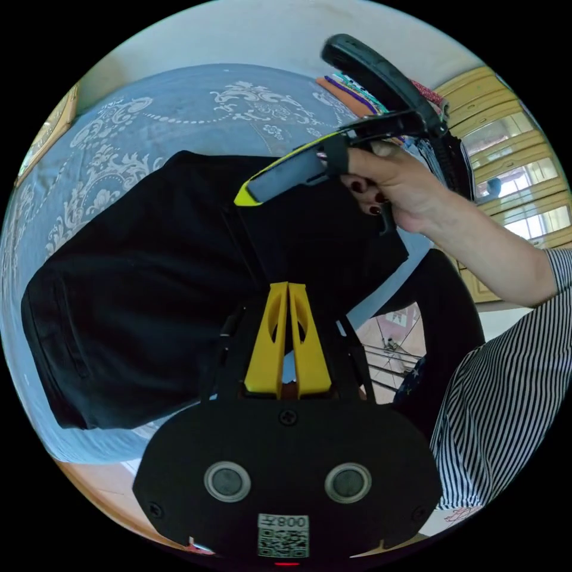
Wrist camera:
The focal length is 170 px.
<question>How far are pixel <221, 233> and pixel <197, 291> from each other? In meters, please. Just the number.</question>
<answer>0.128</answer>
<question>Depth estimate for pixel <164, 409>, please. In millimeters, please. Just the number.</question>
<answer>228</answer>
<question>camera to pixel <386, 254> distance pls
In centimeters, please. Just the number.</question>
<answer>51.8</answer>
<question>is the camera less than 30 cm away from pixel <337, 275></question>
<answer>No.</answer>
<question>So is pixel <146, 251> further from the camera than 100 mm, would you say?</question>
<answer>Yes.</answer>
